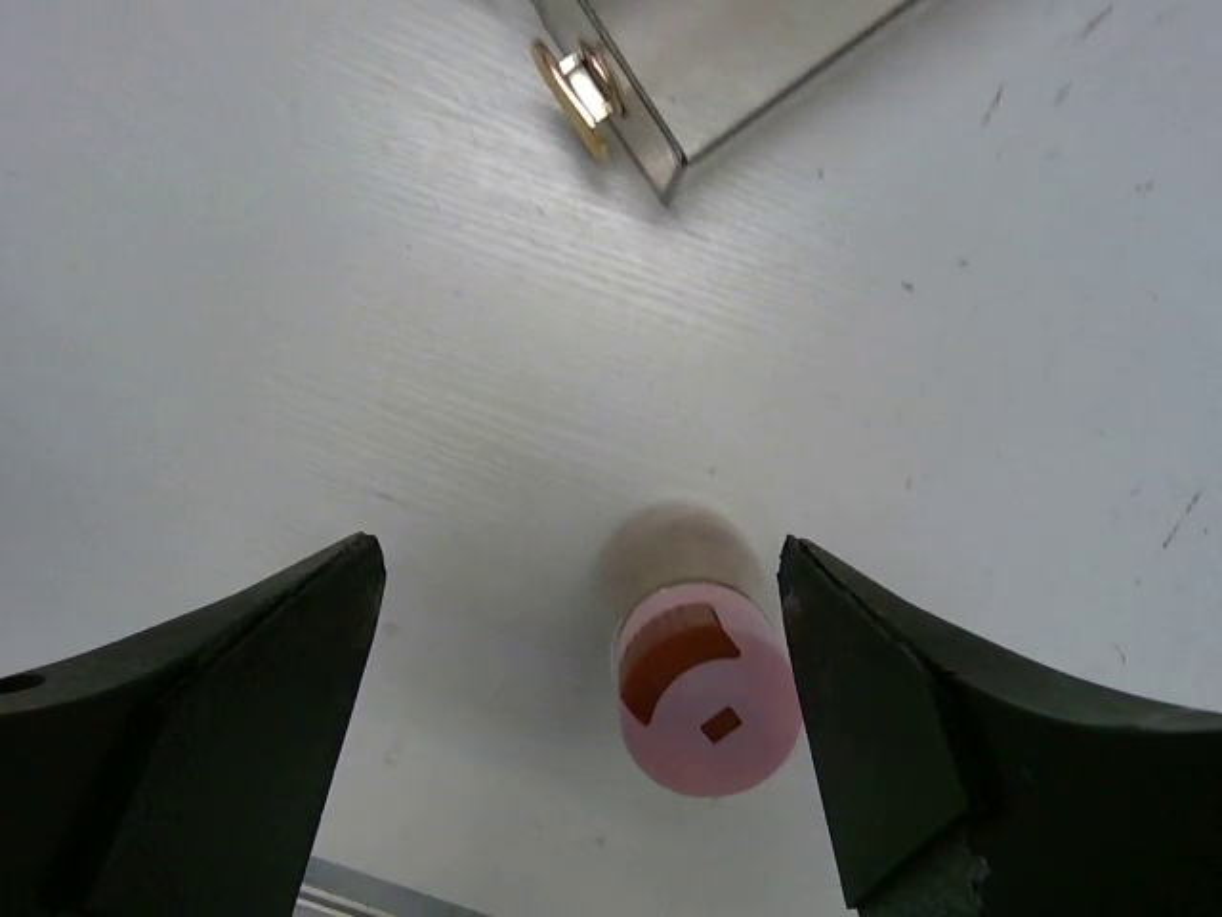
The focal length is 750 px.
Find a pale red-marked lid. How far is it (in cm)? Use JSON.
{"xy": [711, 715], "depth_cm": 18.5}
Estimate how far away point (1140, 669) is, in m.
0.299
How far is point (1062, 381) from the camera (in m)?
0.281
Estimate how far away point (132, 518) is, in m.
0.288
